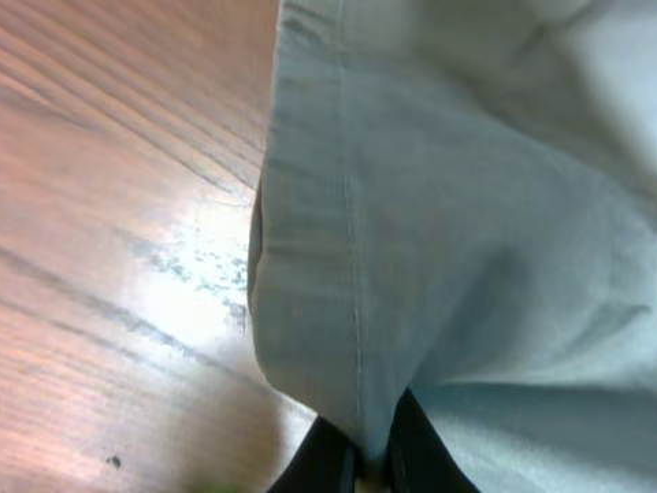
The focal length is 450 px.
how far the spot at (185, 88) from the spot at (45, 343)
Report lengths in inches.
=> 5 inches
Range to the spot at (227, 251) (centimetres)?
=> 20 centimetres
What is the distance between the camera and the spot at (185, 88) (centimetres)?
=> 18 centimetres
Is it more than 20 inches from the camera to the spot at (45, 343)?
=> no
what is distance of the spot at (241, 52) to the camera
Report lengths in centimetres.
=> 18 centimetres
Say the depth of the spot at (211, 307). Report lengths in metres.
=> 0.21 metres
